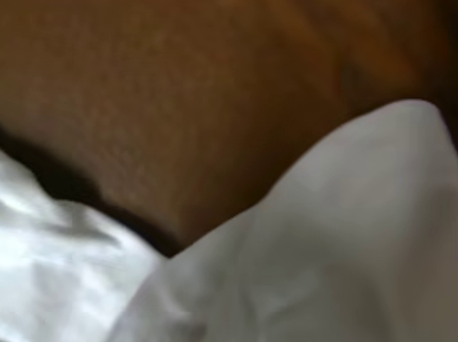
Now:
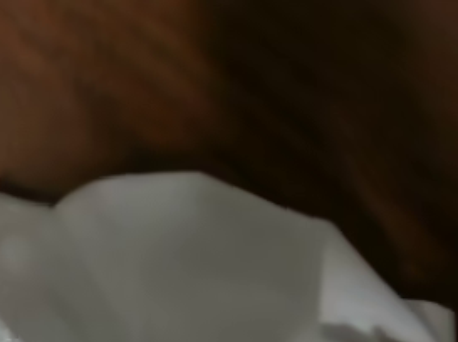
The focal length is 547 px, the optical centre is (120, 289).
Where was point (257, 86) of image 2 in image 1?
out of view
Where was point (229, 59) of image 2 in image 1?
out of view
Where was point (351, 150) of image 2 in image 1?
out of view
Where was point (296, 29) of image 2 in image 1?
out of view
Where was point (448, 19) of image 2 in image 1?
out of view
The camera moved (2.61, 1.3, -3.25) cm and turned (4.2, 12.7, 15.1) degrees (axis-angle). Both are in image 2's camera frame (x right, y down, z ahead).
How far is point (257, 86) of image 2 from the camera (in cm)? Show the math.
Match in image 1: out of view, so can't triangulate
Depth ≈ 21.4 cm
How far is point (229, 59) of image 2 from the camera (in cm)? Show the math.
Match in image 1: out of view, so can't triangulate
Depth ≈ 21.1 cm
